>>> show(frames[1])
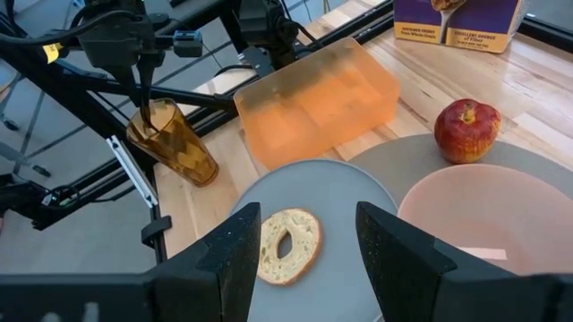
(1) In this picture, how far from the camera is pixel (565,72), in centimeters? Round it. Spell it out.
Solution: forty-four centimetres
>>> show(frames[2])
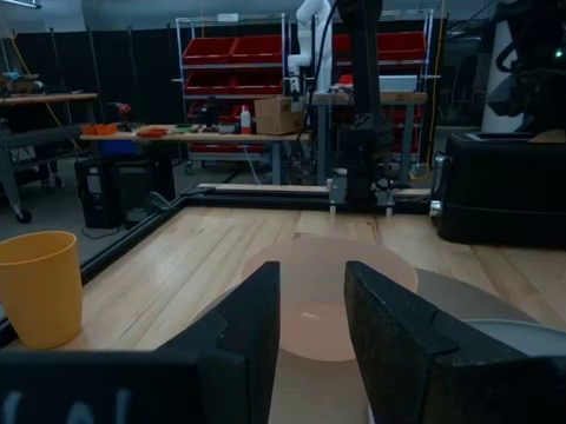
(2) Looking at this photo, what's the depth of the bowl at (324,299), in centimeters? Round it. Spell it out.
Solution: forty-three centimetres
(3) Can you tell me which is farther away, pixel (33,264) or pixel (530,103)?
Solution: pixel (530,103)
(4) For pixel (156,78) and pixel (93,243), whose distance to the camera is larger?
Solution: pixel (156,78)
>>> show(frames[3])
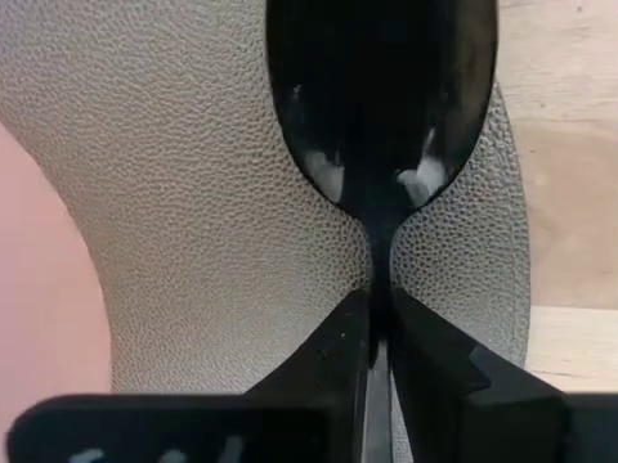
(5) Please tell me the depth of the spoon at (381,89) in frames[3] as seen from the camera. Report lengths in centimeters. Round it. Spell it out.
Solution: eight centimetres
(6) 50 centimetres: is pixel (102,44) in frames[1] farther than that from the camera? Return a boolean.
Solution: false
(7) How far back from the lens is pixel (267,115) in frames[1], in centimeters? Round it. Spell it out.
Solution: fifty-nine centimetres
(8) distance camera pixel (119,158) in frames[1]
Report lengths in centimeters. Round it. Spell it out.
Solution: fifty-five centimetres
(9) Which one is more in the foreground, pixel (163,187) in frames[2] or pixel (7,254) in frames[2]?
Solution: pixel (7,254) in frames[2]
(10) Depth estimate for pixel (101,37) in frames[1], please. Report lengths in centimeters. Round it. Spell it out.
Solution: thirty-two centimetres
